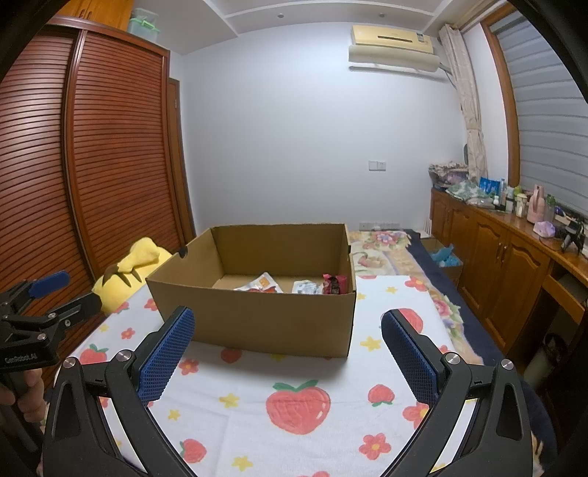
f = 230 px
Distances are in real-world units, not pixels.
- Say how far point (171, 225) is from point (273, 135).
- Taking depth into account, point (171, 225) and point (273, 135) are 1.28 metres apart.
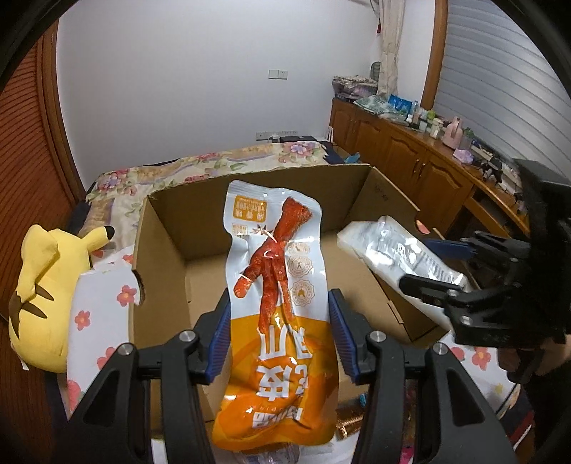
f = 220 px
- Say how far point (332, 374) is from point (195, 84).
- Taking depth into account, point (332, 374) and point (195, 84) are 1.92 metres apart.
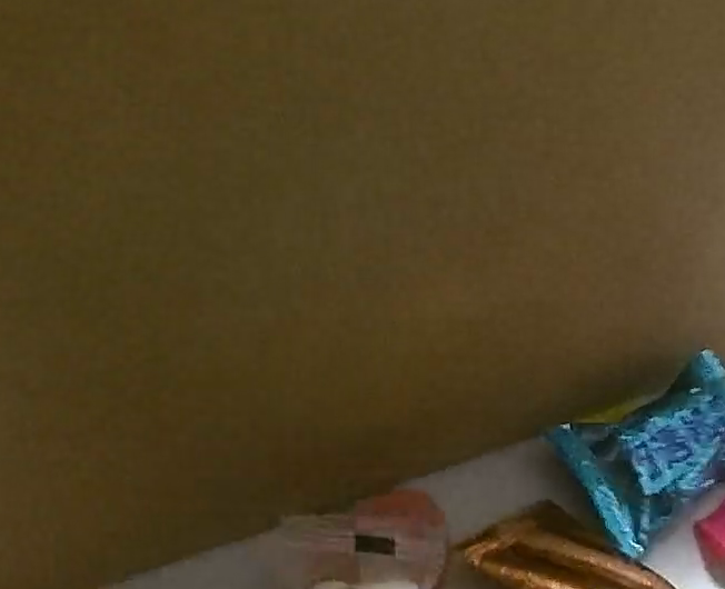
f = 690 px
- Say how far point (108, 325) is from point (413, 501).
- Taking depth into account, point (108, 325) and point (413, 501) are 0.09 metres apart.
